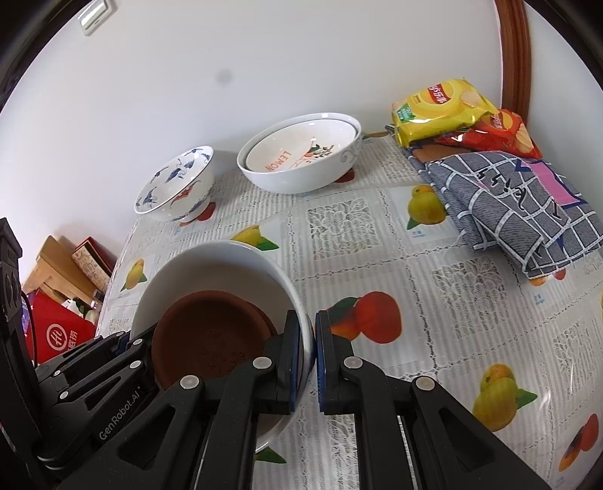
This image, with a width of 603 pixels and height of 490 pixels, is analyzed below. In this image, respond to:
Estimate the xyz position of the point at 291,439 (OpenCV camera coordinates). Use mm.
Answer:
(-10, 168, 152)

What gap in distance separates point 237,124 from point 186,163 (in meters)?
0.132

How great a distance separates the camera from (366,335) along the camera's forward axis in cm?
19.6

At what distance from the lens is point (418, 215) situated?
26.3 cm

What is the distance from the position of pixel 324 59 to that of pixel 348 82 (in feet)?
0.211

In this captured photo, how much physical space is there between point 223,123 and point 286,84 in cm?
14.4

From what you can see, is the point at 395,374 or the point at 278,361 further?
the point at 395,374

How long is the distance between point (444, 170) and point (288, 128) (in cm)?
28.2

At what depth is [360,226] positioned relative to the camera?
276mm

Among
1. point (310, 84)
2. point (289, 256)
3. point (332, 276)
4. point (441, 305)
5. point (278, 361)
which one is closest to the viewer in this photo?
point (278, 361)

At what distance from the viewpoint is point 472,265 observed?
200mm

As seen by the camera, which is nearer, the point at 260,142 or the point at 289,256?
the point at 289,256

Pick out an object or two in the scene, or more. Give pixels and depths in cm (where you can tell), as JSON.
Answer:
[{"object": "chip bags", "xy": [446, 109], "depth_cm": 26.4}, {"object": "checked cloth", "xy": [518, 204]}]

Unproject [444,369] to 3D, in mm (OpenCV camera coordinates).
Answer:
(124, 106, 153)

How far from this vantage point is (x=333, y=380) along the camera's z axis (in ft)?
0.226

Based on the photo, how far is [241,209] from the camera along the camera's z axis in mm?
365

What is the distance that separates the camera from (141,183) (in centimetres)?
46.8

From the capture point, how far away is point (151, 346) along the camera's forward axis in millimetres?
105
